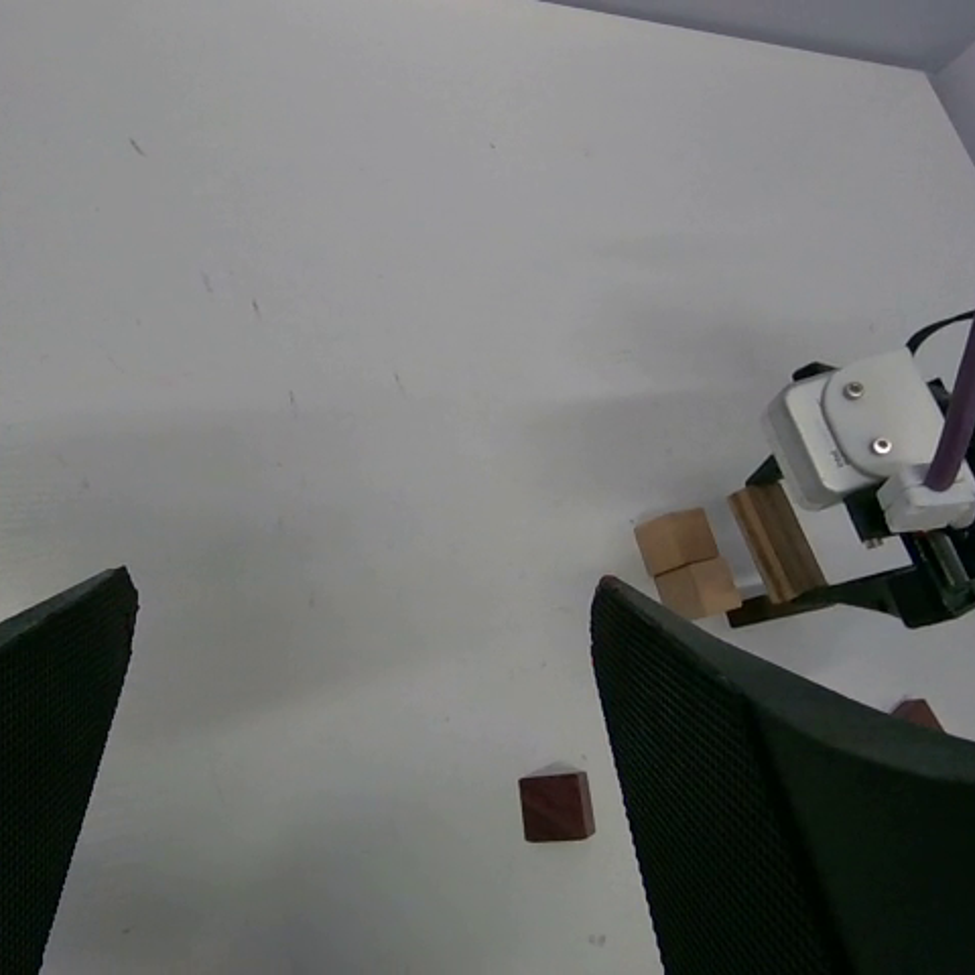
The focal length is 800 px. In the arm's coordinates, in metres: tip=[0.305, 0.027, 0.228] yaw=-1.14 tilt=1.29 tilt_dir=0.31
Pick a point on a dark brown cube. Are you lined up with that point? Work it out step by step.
Dark brown cube: at (557, 801)
Spot straight below the gripper: (188, 715)
Offset right in the image ≈ 0.180 m
Offset up in the image ≈ -0.031 m
Image right, in the arm's axes = (cos(yaw), sin(yaw)) = (cos(-1.14), sin(-1.14)) = (0.418, -0.909)
Image up, in the arm's axes = (-sin(yaw), cos(yaw)) = (0.909, 0.418)
Move = offset right × image right + offset up × image up = 0.180 × (0.418, -0.909) + (-0.031) × (0.909, 0.418) = (0.047, -0.177) m
Goal = tip + move = (0.305, 0.027) + (0.047, -0.177) = (0.352, -0.150) m
Distance to move = √(0.047² + (-0.177)²) = 0.183 m
Lined up (within 0.02 m)? 0.183 ≥ 0.02, so no
